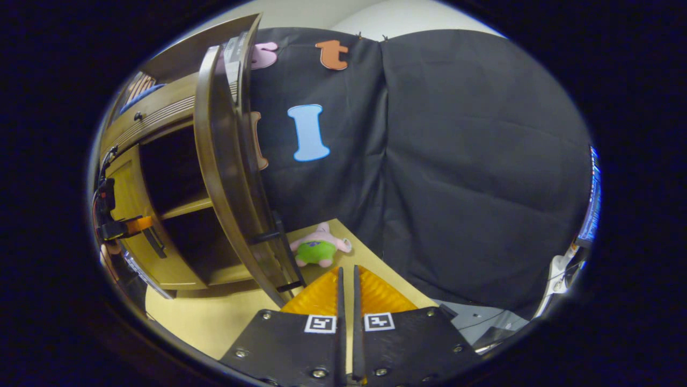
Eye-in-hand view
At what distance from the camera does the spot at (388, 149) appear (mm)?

Approximately 984 mm

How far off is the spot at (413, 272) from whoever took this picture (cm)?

Approximately 114.1 cm

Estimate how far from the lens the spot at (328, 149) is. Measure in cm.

Approximately 84.3 cm

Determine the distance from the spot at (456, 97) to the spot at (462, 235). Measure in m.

Approximately 0.752 m

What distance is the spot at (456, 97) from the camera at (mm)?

Approximately 505 mm

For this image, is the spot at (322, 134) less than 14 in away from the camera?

No

